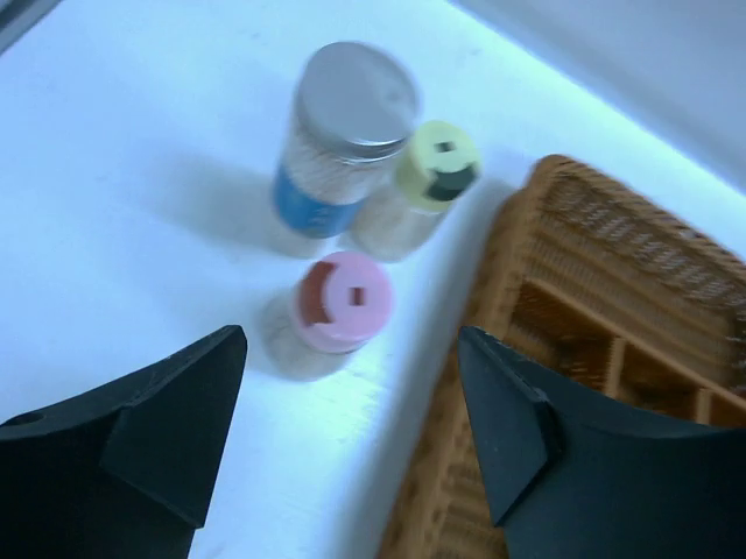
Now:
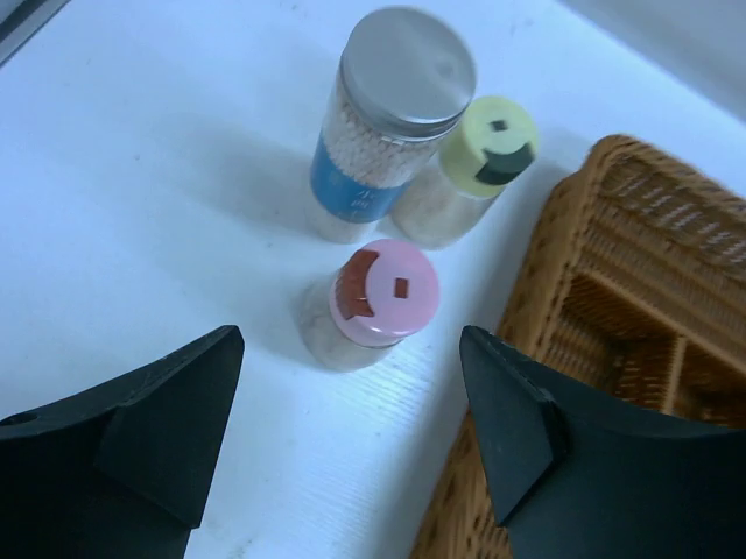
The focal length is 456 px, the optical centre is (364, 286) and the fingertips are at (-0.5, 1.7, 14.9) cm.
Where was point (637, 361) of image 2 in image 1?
[583, 362]
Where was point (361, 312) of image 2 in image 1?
[321, 320]
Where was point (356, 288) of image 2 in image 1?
[315, 297]
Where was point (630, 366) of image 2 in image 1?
[576, 367]
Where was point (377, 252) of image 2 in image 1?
[335, 264]
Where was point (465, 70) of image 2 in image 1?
[409, 98]
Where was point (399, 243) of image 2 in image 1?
[354, 255]
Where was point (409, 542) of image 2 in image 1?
[375, 542]
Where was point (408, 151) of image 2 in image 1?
[361, 171]
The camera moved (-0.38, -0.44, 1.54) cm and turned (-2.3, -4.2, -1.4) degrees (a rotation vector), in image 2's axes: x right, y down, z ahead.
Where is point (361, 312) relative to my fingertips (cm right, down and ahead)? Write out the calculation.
Match in image 1: (321, 320)
Lens distortion: small
With the camera's turn undone = (321, 320) rotated by (2.3, 4.2, 1.4) degrees = (354, 301)
Shift in y = 301 - 312 = -11 px
Pixels from centre = 301 - 286 = 15 px
Depth = (focal length * move down - pixels from centre * move ahead) / shift = (456 * (-0.44) - 15 * 1.54) / (-11) = (-200.64 - 23.1) / (-11) = -223.74 / (-11) = 20.3 cm
Right of the camera = (x - centre x) * depth / focal length = (361 - 364) * 20.3 / 456 = -0.1 cm
Down from the camera = (y - centre y) * depth / focal length = (312 - 286) * 20.3 / 456 = 1.2 cm
Offset = (right, down, depth) - fingertips = (-0.1, 1.2, 20.3) - (-0.5, 1.7, 14.9) = (0.4, -0.5, 5.4) cm
Between the fingers? no
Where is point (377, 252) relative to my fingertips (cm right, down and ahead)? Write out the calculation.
Match in image 1: (335, 264)
Lens distortion: small
With the camera's turn undone = (335, 264) rotated by (2.3, 4.2, 1.4) degrees = (369, 245)
Shift in x = 369 - 377 = -8 px, too small to triangulate
Depth by eye ~ 21.0 cm
Right of the camera = (x - centre x) * depth / focal length = (377 - 364) * 21.0 / 456 = 0.6 cm
Down from the camera = (y - centre y) * depth / focal length = (252 - 286) * 21.0 / 456 = -1.6 cm
Offset = (right, down, depth) - fingertips = (0.6, -1.6, 21.0) - (-0.5, 1.7, 14.9) = (1.1, -3.3, 6.1) cm
Between the fingers? no
